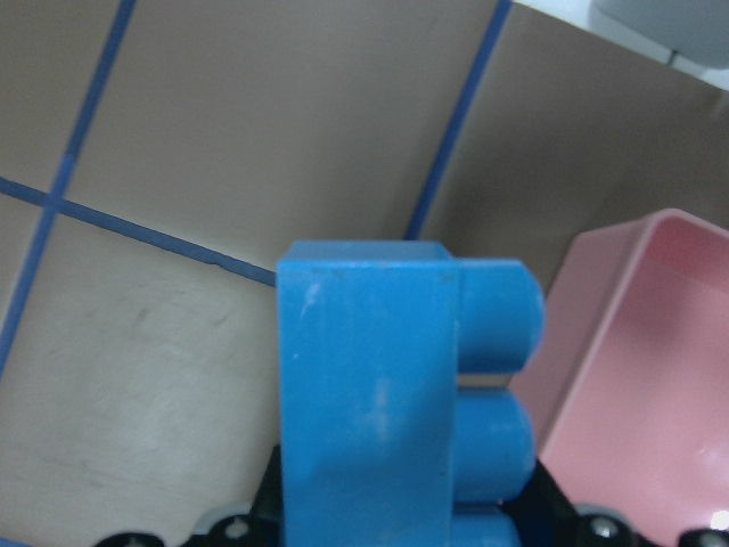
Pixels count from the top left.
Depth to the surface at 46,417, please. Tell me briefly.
The depth is 37.4 cm.
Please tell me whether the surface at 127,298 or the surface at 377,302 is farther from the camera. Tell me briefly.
I'd go with the surface at 127,298.
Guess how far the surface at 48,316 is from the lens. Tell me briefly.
The depth is 36.9 cm.
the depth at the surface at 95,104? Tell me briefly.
Approximately 36.2 cm.
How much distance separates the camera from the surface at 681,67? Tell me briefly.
Roughly 41.3 cm from the viewpoint.
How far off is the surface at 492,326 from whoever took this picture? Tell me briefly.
Roughly 11.6 cm from the viewpoint.
